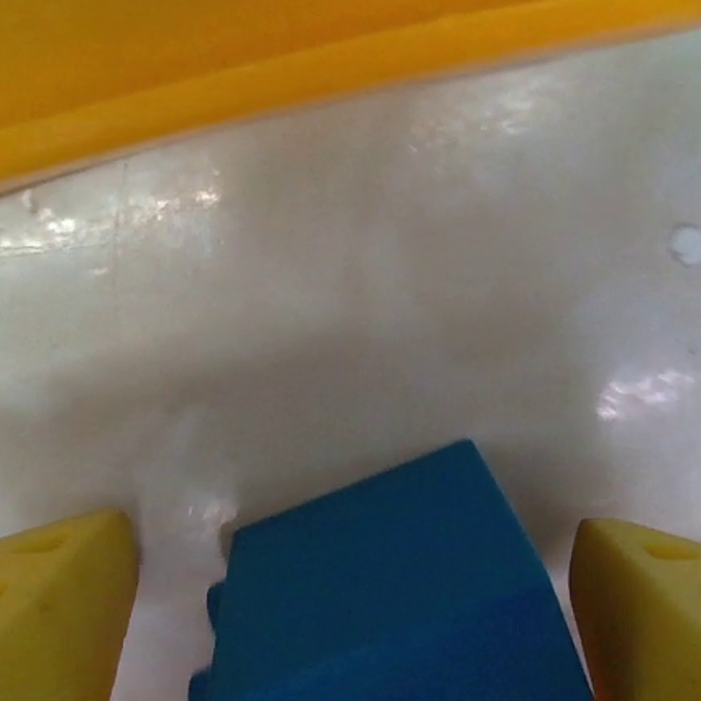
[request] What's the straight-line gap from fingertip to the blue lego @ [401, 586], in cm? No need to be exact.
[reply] I'd put it at 2cm.
